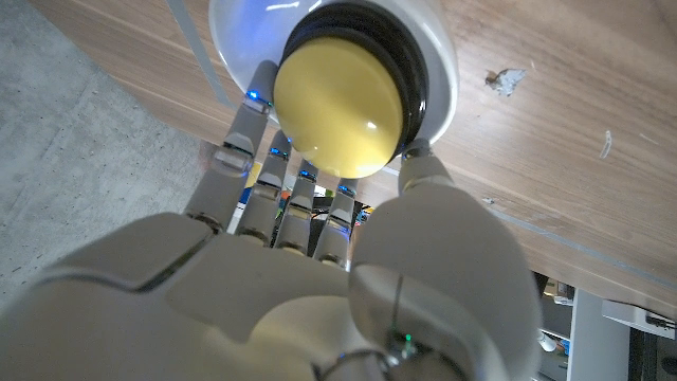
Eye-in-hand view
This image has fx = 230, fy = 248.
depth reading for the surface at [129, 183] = 22 inches
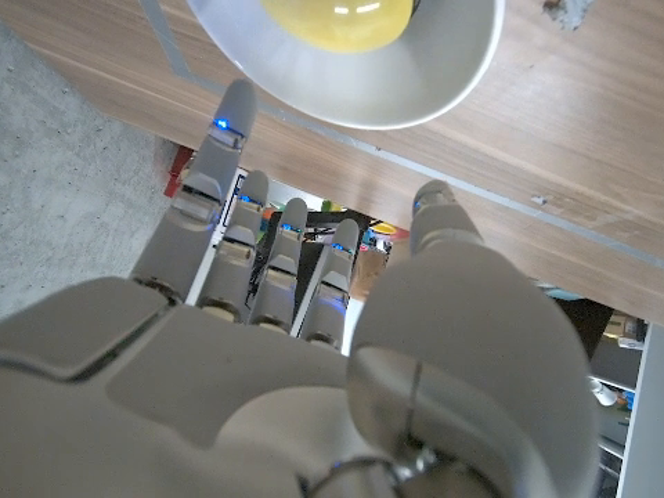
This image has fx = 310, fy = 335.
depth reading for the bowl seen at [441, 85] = 6 inches
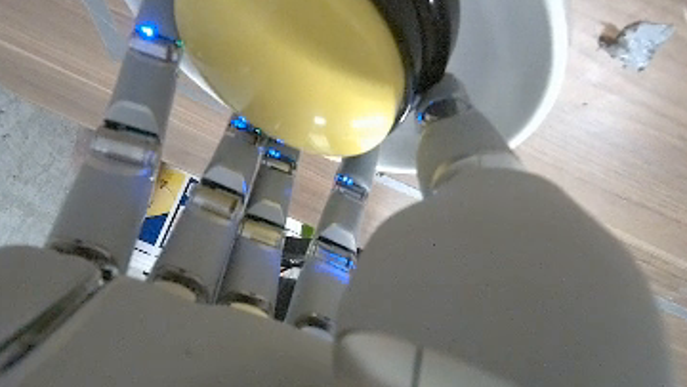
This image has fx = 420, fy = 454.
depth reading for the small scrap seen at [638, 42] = 7 inches
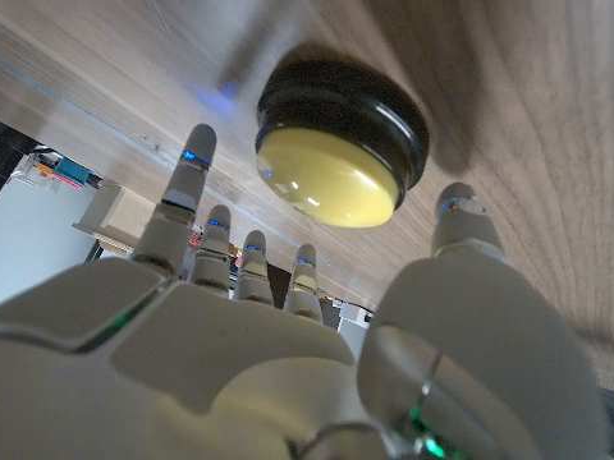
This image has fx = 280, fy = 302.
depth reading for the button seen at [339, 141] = 4 inches
